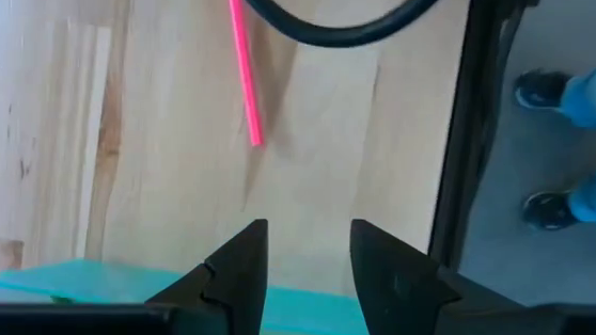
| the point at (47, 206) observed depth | 228 millimeters |
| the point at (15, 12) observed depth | 226 millimeters |
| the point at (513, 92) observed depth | 242 millimeters |
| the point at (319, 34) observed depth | 226 millimeters |
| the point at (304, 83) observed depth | 227 millimeters |
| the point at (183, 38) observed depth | 226 millimeters |
